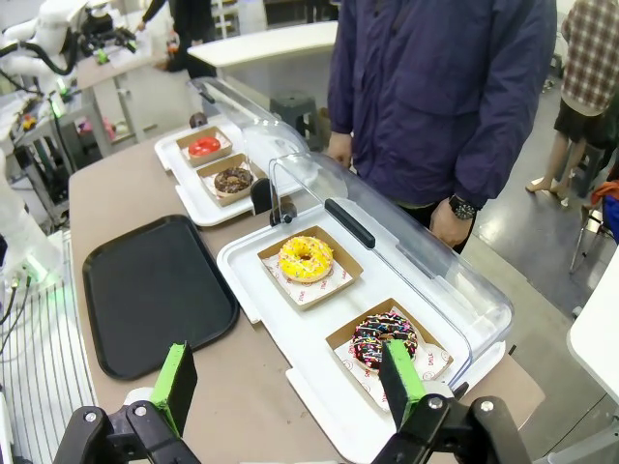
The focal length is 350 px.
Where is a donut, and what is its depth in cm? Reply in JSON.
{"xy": [306, 258], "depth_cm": 60.5}
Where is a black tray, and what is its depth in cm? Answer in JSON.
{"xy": [158, 290], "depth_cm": 60.2}
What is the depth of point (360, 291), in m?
0.576
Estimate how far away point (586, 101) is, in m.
1.394
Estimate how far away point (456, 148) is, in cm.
61.8
